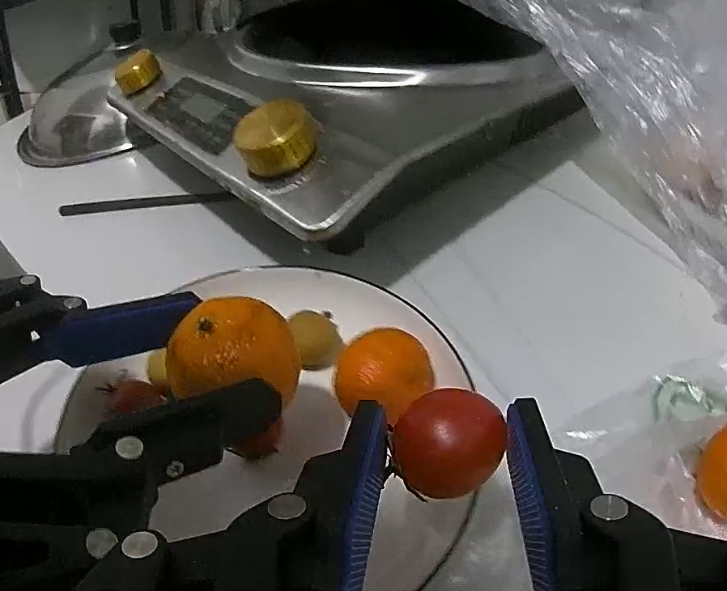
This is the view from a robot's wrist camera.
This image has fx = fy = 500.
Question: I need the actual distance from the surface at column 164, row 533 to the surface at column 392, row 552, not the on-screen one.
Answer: 91 millimetres

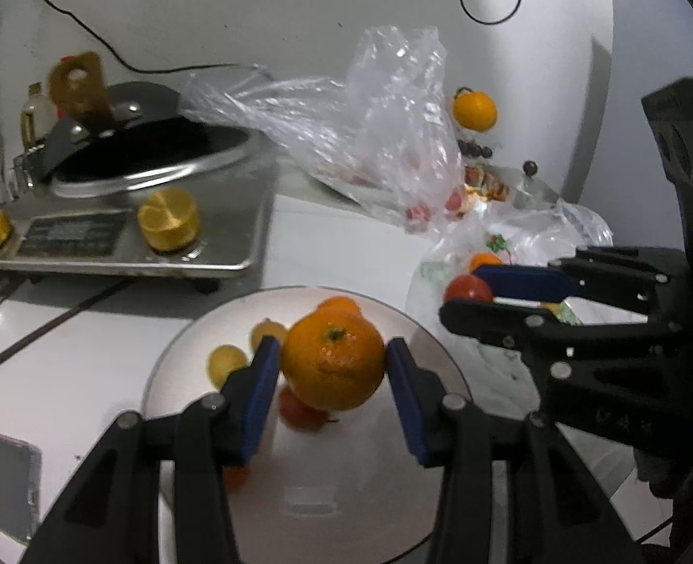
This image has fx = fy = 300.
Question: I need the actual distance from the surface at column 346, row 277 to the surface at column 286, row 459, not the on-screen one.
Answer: 173 millimetres

